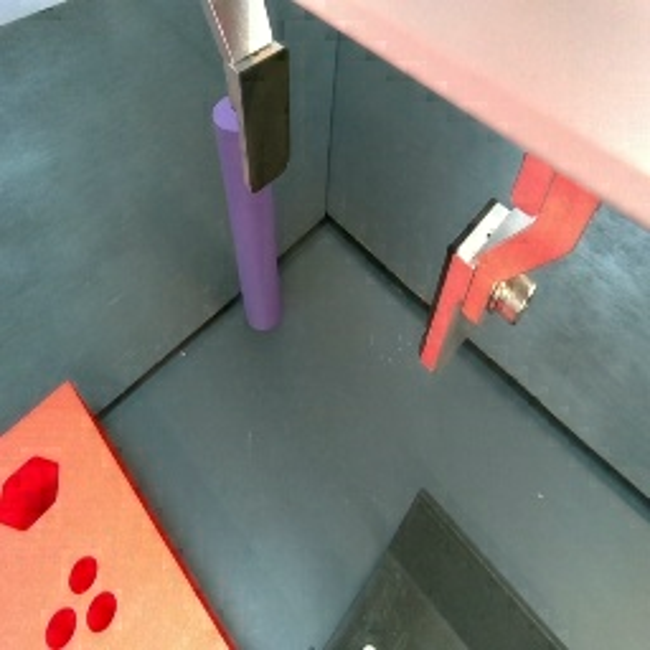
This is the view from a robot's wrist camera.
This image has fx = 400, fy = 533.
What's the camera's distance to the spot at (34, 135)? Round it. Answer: Estimated at 28cm.
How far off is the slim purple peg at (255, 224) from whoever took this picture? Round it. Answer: 28cm, roughly.
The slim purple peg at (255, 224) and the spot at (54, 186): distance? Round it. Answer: approx 15cm
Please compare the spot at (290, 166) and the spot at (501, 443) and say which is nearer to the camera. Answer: The spot at (501, 443).
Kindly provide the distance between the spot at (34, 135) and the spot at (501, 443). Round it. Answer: The distance is about 39cm.
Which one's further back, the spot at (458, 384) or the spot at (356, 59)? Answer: The spot at (356, 59), I'd say.
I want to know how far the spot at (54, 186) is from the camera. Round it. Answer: Roughly 29cm from the viewpoint.
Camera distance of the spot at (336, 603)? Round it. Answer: The spot at (336, 603) sits about 26cm away.
